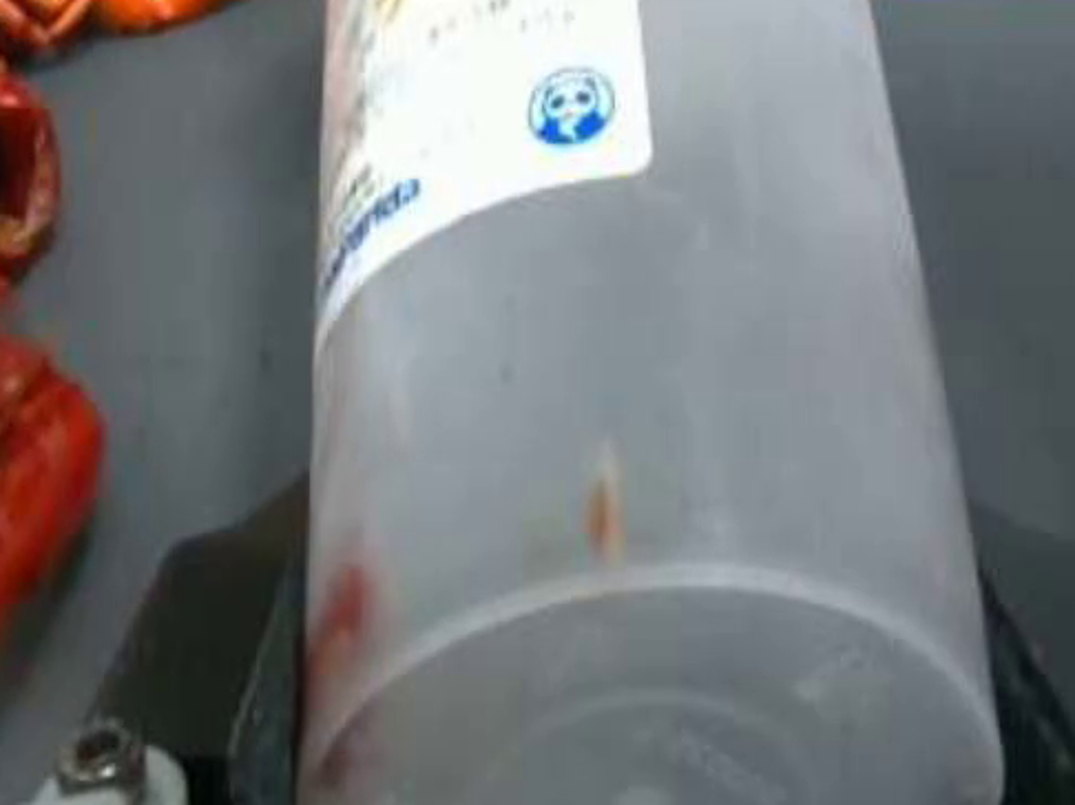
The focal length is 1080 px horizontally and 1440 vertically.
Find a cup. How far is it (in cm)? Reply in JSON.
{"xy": [609, 237], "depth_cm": 9.1}
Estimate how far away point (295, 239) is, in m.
0.191
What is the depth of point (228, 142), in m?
0.210
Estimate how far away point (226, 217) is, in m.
0.195
